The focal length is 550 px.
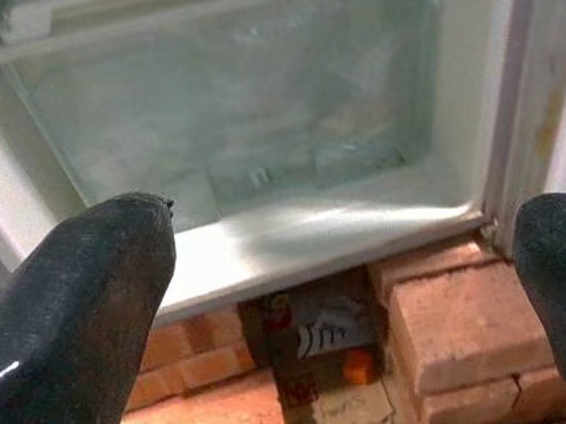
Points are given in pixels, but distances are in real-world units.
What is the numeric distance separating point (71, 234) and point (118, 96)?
404 mm

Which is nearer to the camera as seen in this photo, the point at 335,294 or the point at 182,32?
the point at 182,32

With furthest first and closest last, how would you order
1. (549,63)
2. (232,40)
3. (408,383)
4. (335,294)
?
(335,294), (408,383), (232,40), (549,63)

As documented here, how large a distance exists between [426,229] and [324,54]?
198 millimetres

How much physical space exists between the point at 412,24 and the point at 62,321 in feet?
1.56

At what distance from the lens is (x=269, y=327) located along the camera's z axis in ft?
2.45

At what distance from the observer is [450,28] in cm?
46.6

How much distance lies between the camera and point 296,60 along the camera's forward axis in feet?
1.56

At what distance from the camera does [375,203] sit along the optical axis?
55.8 centimetres

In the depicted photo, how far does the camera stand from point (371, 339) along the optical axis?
2.335 ft

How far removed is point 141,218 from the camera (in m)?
0.09

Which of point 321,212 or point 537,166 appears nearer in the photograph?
point 537,166

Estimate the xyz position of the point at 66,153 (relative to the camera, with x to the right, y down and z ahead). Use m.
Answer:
(-0.185, -0.051, 0.474)

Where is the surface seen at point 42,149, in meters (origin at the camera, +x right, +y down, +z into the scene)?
(-0.201, -0.053, 0.463)

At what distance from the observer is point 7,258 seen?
0.42 m

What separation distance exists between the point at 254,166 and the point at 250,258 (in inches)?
3.59

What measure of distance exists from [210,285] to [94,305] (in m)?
0.45

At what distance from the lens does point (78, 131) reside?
1.520ft

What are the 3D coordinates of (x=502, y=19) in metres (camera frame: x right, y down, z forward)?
(0.165, -0.145, 0.394)

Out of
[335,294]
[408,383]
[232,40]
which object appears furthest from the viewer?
[335,294]

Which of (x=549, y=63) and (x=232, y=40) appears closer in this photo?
(x=549, y=63)

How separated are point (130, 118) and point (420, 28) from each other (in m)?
0.27

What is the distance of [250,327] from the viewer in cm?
65.9
